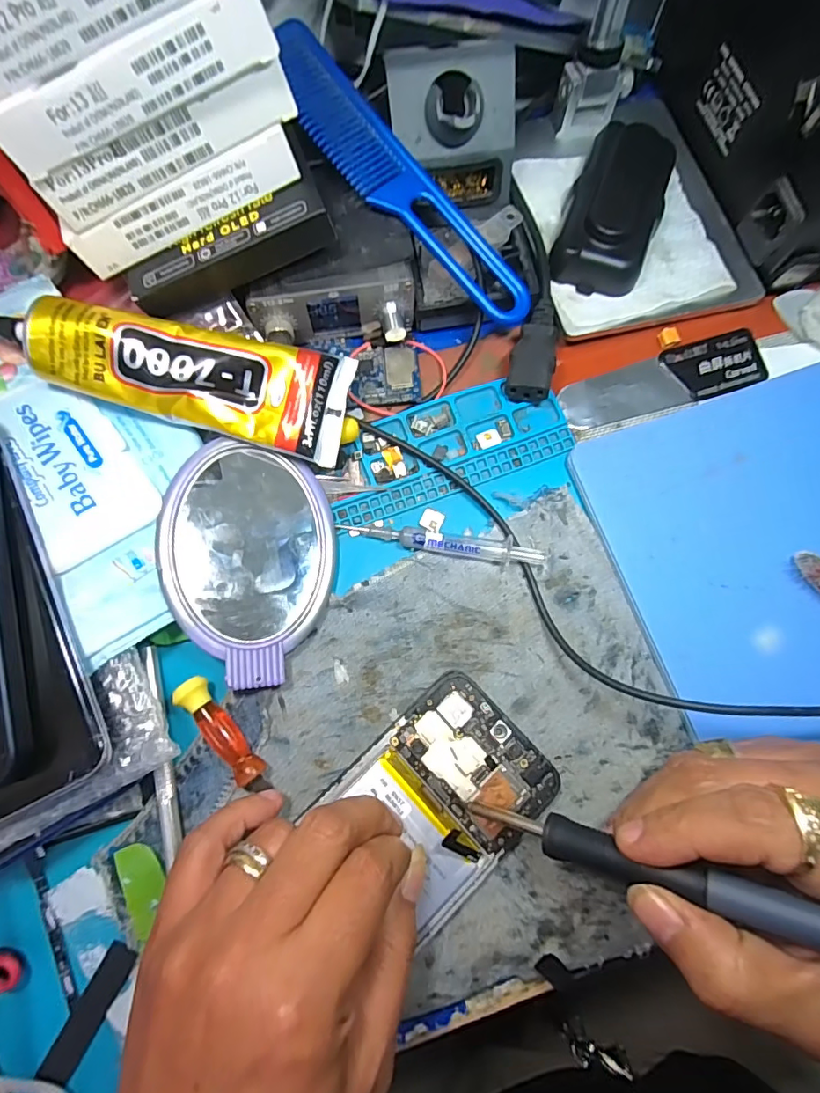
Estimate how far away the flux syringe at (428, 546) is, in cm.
25.5
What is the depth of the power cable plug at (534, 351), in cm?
27.0
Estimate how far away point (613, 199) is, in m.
0.268
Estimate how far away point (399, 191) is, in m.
0.257
